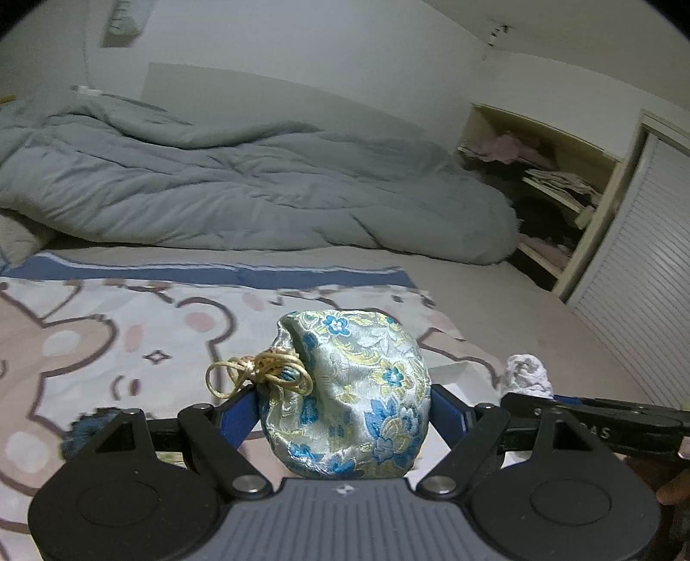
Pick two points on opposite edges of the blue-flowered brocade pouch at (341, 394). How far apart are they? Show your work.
Physical span ≈ 7.2 cm
Opposite edges: (259, 394), (429, 394)
Span in pixels = 429 - 259 = 170 px
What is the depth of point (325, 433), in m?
0.120
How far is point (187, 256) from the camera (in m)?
0.603
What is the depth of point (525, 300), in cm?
94.9
